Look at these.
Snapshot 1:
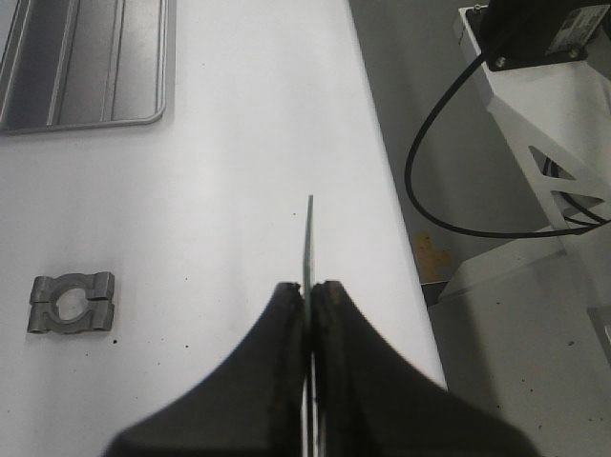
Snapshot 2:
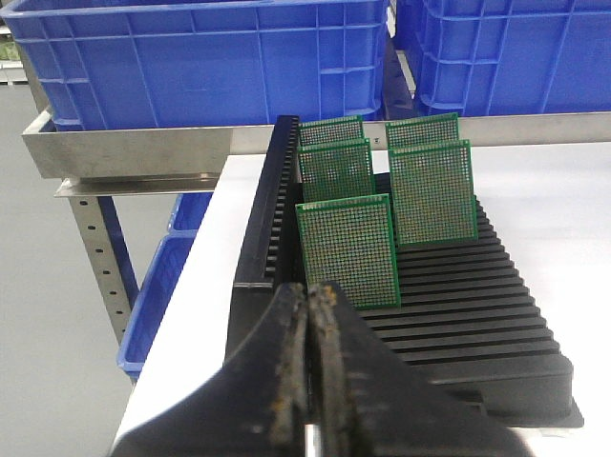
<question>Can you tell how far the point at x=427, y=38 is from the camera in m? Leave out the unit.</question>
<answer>0.541</answer>
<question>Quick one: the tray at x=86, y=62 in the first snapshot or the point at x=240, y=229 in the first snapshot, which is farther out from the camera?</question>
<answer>tray at x=86, y=62 in the first snapshot</answer>
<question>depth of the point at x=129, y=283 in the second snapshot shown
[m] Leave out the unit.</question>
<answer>0.891</answer>
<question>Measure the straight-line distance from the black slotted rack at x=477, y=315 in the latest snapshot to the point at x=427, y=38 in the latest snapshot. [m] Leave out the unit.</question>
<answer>0.364</answer>
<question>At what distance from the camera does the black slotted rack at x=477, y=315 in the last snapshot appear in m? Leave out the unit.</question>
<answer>0.290</answer>
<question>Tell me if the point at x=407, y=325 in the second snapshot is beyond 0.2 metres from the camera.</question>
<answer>yes</answer>
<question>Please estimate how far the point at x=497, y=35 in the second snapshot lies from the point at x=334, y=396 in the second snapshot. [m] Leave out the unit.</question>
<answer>0.524</answer>
